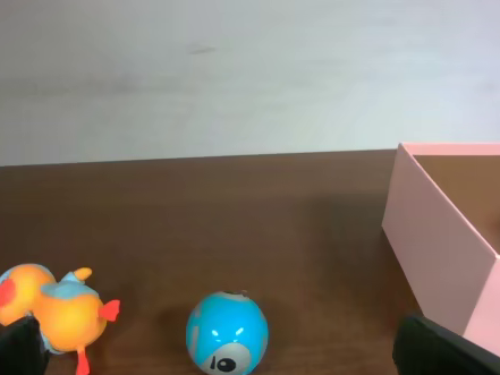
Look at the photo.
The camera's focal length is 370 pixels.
- L/R offset from the jaws to the orange toy at pixel 65,305: 0.118 m left
- forward distance from the fingertips along the approach axis to the ball at pixel 226,323: 0.114 m
- jaw tips to the orange toy at pixel 65,305 forward along the gripper's axis: 0.141 m
- the ball at pixel 226,323 lateral offset relative to the gripper: 0.002 m right
